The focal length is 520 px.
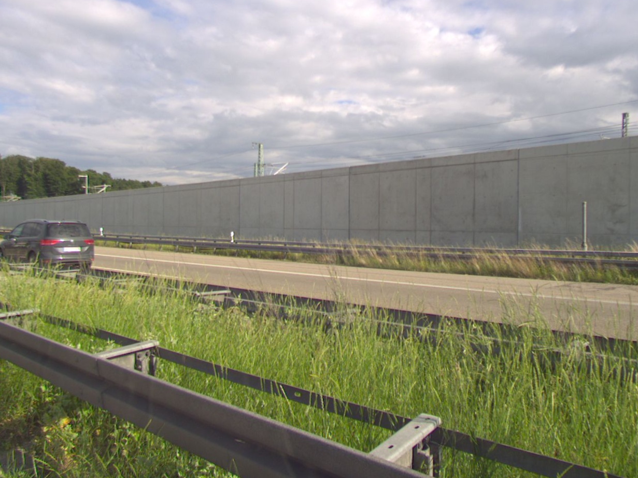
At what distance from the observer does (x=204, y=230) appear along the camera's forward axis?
131 feet

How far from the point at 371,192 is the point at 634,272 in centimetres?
1550

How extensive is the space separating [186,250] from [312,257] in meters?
11.4

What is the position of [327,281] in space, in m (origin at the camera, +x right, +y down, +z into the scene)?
(0.24, 1.18, 15.00)

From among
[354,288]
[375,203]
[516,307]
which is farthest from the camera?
[375,203]

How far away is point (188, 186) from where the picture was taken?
136 ft

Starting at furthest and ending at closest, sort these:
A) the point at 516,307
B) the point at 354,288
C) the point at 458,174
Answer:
the point at 458,174 → the point at 354,288 → the point at 516,307

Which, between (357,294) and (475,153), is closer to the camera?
(357,294)

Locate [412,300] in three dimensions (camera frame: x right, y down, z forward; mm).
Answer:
(1986, 1259, 11105)

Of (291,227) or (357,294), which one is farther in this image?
(291,227)

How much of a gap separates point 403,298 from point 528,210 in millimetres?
14938

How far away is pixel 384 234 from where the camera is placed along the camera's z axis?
95.1ft

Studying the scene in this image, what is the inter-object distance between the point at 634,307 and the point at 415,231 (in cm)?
1749

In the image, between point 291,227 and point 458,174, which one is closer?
point 458,174

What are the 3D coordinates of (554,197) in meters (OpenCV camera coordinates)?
(10.52, -1.80, 23.06)

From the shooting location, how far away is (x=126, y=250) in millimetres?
14432

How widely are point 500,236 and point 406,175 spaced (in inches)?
237

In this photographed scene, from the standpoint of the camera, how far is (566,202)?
74.7 ft

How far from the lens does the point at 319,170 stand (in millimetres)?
32079

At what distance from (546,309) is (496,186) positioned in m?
15.9

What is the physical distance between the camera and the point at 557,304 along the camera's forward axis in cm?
1058

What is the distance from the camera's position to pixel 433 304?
33.9ft

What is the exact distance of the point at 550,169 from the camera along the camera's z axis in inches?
911
